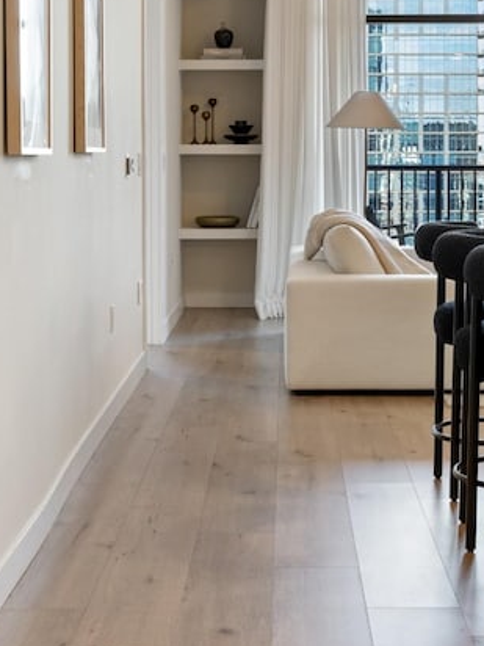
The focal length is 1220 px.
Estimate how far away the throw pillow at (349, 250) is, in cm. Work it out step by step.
Edge pixels: (321, 256), (377, 256)
Actual size ≈ 26.7 cm
Apparent size = 377 - 321 = 56 px
Distance = focal length * actual size / apparent size = 1220 * 26.7 / 56 = 581.7 cm
